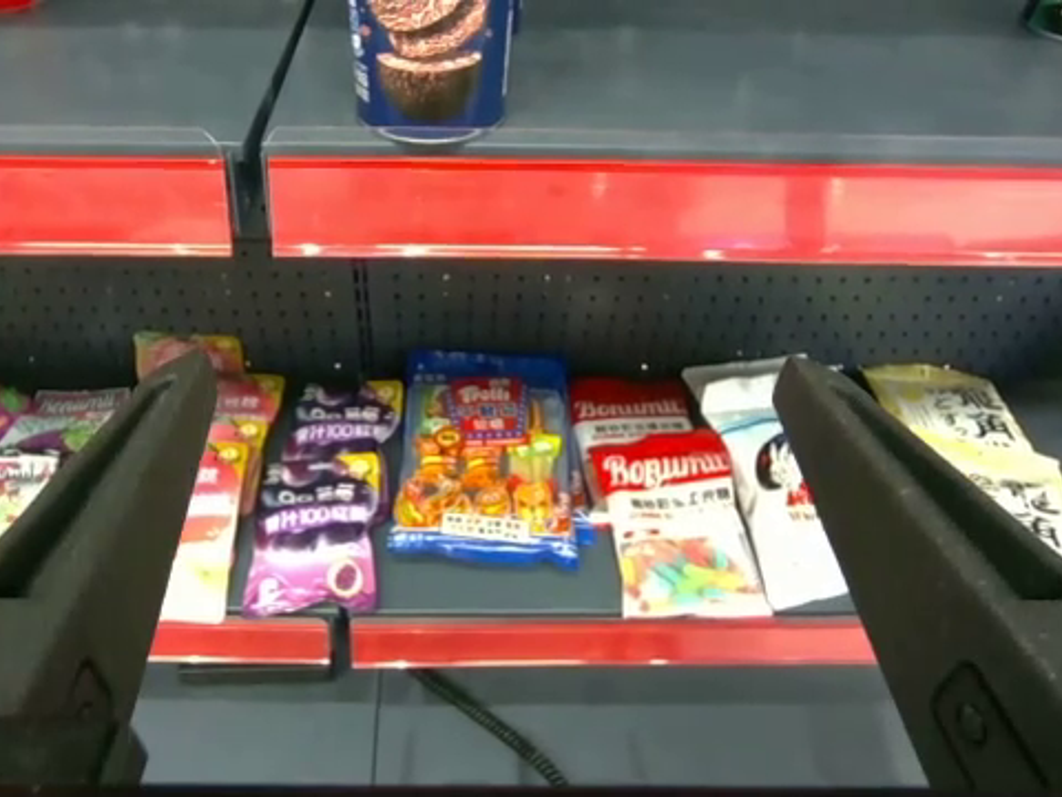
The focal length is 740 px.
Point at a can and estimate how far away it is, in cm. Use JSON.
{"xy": [430, 43], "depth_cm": 27.3}
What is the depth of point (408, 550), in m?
0.63
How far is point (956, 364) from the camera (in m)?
0.80
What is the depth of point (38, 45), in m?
0.38
